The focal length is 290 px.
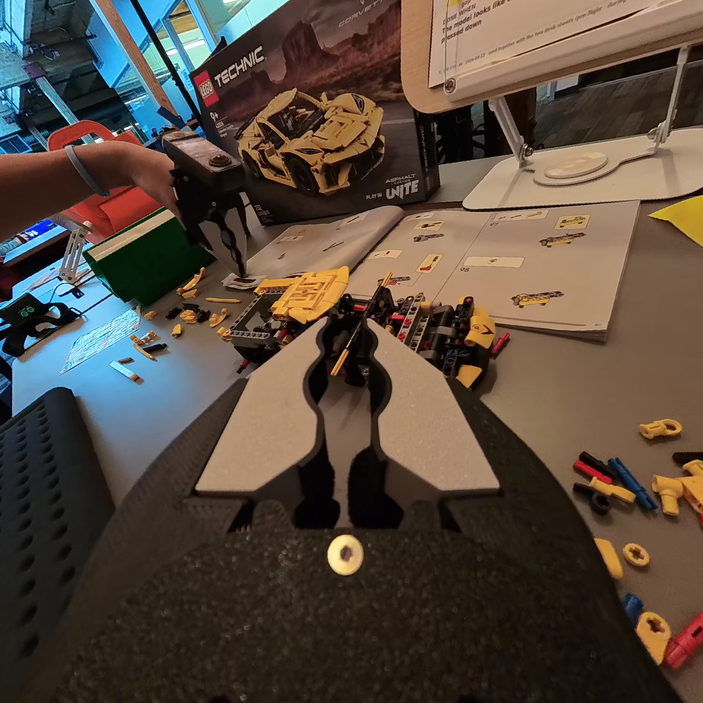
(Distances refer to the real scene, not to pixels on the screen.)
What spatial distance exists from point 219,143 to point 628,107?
2900mm

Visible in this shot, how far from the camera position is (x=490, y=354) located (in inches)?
8.67

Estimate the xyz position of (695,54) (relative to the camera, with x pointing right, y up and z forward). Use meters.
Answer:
(2.592, 2.234, 2.220)

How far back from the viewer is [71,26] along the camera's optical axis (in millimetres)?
4673

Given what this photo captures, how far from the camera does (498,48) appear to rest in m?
0.27

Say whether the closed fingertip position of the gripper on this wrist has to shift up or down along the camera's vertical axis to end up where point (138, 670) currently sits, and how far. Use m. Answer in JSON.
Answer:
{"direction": "down", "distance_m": 0.057}

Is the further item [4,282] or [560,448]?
[4,282]

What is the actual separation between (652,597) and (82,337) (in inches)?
30.77

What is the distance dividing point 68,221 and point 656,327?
3.994 ft

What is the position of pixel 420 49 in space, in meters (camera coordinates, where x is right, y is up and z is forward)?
(0.075, 0.327, 0.320)

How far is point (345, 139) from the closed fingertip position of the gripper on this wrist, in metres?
0.42

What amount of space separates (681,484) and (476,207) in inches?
14.05

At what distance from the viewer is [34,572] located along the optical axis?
0.20 m

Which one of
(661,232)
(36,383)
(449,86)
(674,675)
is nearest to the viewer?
(674,675)

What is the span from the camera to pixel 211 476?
66 millimetres

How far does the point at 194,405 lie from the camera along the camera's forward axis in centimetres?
30.0

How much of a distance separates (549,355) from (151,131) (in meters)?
6.53

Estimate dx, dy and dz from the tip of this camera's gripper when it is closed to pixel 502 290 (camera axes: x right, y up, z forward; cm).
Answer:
(13.6, 4.0, 11.1)

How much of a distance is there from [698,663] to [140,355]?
539 mm

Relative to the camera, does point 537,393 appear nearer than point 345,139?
Yes

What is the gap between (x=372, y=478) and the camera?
0.19 metres

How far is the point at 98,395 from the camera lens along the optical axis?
15.13 inches

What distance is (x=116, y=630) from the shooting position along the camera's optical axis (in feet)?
0.14

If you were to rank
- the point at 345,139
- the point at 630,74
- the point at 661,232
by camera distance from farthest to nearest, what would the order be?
1. the point at 630,74
2. the point at 345,139
3. the point at 661,232

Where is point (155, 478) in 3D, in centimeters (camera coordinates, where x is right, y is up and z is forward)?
(-4.4, -2.8, 6.6)

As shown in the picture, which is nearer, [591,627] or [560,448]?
[591,627]

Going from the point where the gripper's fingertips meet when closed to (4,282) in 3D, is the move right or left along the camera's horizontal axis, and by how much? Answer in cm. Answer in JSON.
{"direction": "left", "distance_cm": 261.5}
